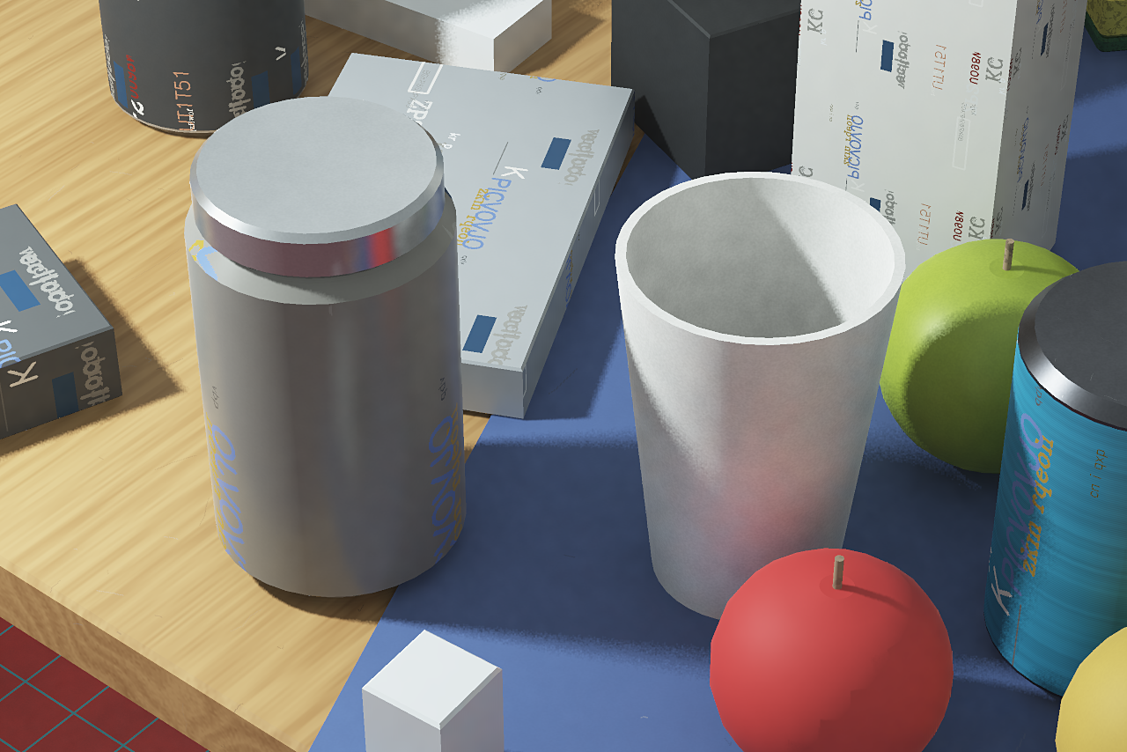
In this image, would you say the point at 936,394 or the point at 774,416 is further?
the point at 936,394

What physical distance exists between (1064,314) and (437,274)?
0.17 m

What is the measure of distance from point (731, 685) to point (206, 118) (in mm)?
362

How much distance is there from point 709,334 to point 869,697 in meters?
0.10

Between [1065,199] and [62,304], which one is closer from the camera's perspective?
[62,304]

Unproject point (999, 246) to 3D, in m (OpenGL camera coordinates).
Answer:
(0.133, 0.039, -0.858)

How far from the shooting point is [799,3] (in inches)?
38.17

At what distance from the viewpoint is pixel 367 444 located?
792 mm

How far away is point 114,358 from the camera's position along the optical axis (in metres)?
0.90

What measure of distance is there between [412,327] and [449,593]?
9.9 centimetres

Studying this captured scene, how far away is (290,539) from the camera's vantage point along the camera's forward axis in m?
0.81

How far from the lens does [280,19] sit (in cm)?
101.0

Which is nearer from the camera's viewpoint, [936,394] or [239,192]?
[239,192]

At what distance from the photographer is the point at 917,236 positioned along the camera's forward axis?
902 mm

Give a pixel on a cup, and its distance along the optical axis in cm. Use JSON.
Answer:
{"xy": [752, 405], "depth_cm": 76.2}

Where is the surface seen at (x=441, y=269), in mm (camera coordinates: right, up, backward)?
(-34, 30, -778)

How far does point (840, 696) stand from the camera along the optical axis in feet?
2.42

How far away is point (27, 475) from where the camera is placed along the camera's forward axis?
0.88 meters
